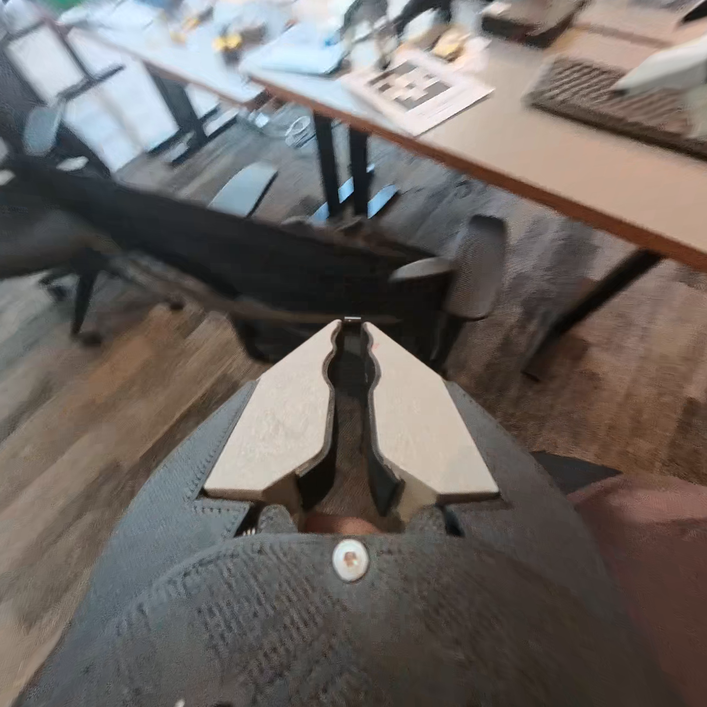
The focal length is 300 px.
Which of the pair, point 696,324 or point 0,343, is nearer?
point 696,324

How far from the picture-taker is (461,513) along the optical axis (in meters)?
0.060

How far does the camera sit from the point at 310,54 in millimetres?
740

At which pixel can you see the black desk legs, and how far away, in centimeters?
(359, 169), 123.4 centimeters

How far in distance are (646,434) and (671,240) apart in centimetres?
93.1

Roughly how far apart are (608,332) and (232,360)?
1577 mm

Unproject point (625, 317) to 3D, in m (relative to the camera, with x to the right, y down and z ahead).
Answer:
(1.143, -0.149, 1.247)

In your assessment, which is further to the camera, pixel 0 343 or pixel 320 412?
pixel 0 343

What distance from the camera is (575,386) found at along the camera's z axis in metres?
1.148

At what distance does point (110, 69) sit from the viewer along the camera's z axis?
2190 millimetres

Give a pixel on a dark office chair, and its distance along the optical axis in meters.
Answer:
[267, 267], 0.385 meters

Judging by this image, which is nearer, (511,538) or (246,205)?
(511,538)

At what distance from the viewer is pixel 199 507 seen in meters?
0.061

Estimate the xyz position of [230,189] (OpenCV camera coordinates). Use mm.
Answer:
(-276, -369, 666)

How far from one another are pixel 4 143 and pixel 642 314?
2419 millimetres

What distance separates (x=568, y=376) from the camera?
1167 mm

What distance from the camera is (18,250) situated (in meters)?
0.954

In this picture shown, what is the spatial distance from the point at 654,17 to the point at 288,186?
1451 millimetres

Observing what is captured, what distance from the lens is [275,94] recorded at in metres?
0.746
